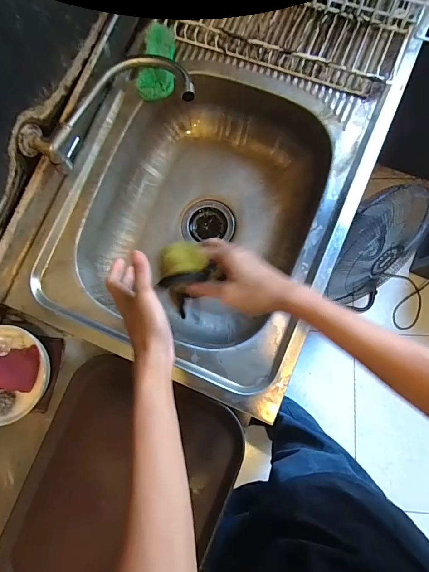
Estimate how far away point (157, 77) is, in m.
0.593
